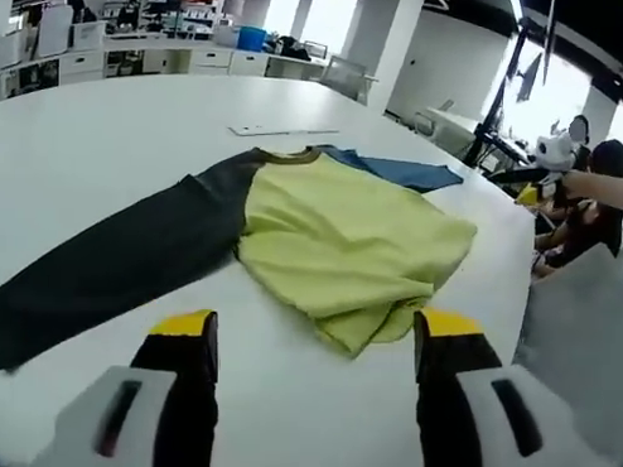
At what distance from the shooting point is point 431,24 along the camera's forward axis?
3420 mm

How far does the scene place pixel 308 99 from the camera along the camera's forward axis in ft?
2.790

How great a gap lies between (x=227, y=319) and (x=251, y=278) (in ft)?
0.170

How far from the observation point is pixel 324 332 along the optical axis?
217mm

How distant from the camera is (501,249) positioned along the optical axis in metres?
0.425

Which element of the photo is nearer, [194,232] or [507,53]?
[194,232]

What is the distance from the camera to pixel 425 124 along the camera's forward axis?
108.21 inches

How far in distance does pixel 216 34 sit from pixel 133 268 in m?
3.048

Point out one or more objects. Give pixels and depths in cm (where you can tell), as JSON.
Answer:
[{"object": "light blue sleeve", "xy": [407, 172], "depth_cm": 55.4}, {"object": "thin pale strip", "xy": [275, 130], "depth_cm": 53.9}, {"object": "white table", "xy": [86, 145]}]

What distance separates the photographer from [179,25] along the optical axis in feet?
12.313

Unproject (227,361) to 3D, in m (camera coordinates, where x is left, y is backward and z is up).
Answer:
(0.062, -0.176, -0.097)

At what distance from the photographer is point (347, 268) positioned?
0.265 metres

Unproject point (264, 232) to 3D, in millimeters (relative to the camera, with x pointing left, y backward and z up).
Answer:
(51, -287, 0)

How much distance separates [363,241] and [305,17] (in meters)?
6.455

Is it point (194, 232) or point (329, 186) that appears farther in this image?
point (329, 186)

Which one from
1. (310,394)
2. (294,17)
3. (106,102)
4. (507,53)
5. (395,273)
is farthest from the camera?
(294,17)

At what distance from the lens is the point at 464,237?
37.6cm

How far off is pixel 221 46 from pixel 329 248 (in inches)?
105.48
